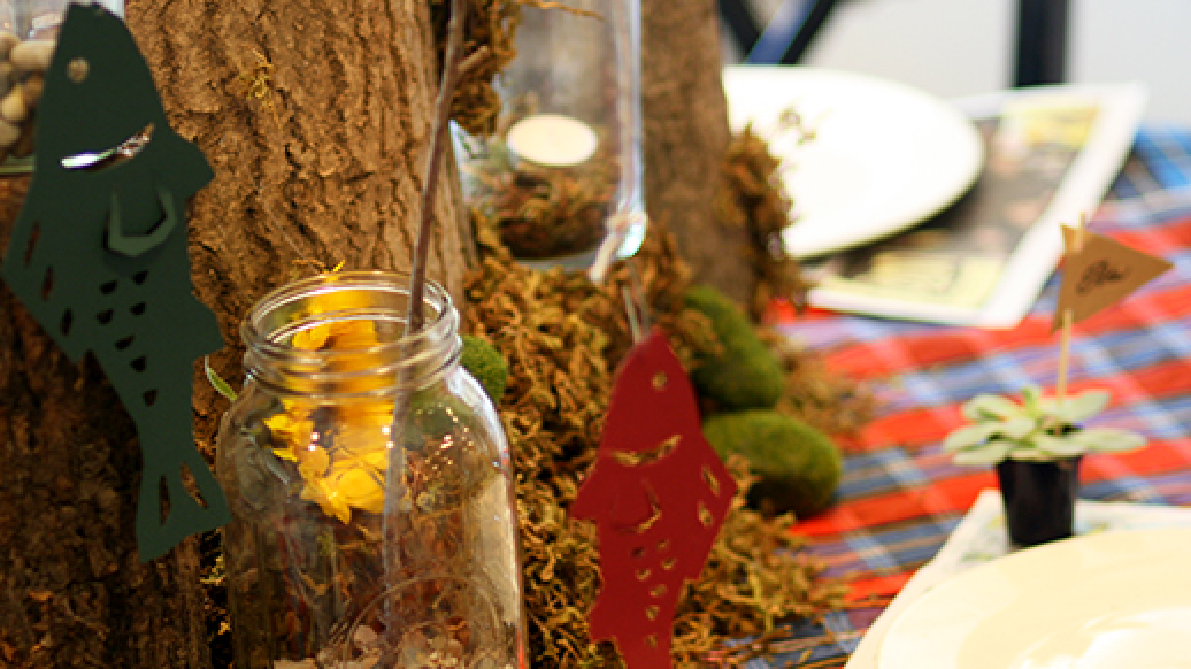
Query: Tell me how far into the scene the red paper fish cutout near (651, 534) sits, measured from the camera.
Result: about 37.2 inches
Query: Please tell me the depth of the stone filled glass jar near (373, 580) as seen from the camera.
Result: about 35.5 inches
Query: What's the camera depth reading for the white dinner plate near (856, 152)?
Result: about 64.7 inches
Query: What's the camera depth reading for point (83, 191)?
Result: about 33.1 inches
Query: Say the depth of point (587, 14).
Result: about 44.2 inches
